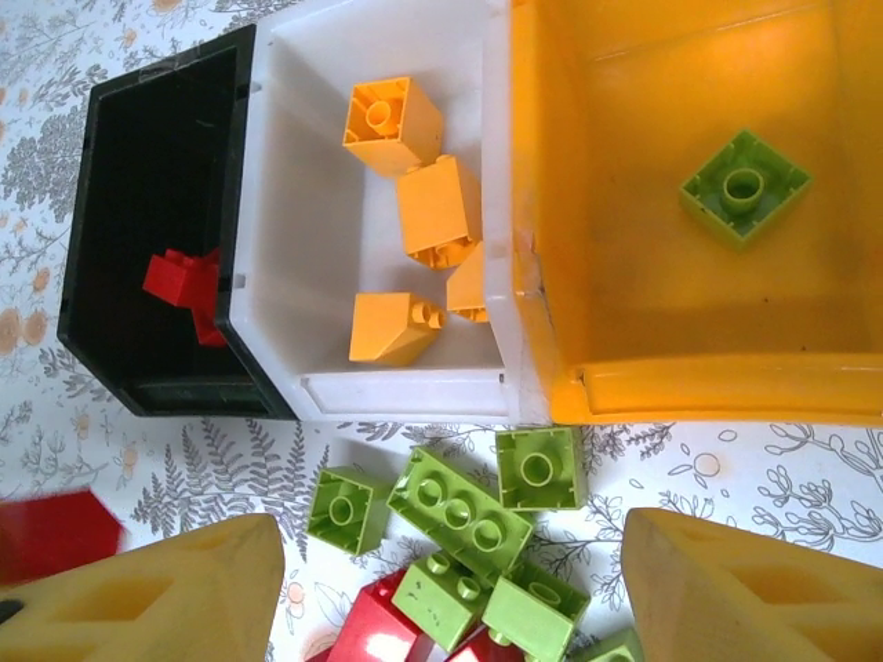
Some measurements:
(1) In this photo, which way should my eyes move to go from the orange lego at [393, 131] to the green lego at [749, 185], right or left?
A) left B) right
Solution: B
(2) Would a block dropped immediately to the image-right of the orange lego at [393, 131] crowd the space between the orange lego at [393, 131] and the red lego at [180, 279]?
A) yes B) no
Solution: B
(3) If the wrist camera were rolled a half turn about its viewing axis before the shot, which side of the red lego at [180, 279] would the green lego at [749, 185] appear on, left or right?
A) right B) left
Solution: B
